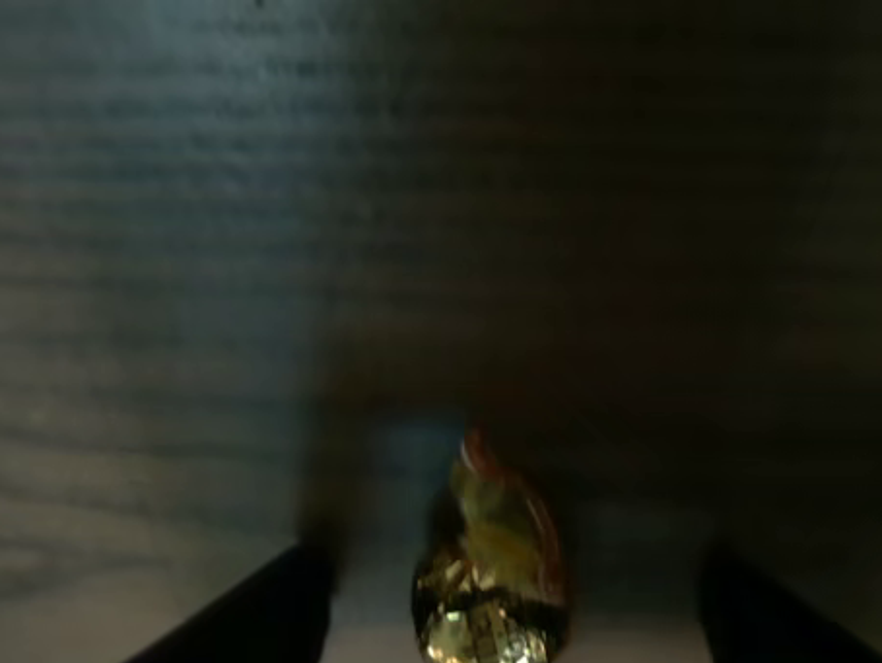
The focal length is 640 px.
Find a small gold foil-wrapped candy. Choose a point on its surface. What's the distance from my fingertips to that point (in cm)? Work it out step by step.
Where the fingertips would meet: pixel (525, 551), depth: about 9.9 cm
Small gold foil-wrapped candy: pixel (490, 605), depth: about 8.0 cm
Ahead = object depth - fingertip depth = 8.0 - 9.9 = -1.9 cm
Right of the fingertips: about -0.4 cm
Down from the fingertips: about 0.1 cm
Total distance = sqrt(ahead^2 + right^2 + down^2) = sqrt((-1.9)^2 + (-0.4)^2 + 0.1^2) = 1.9 cm
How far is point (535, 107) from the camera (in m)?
0.064
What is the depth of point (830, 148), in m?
0.066
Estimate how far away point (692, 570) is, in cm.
9.3
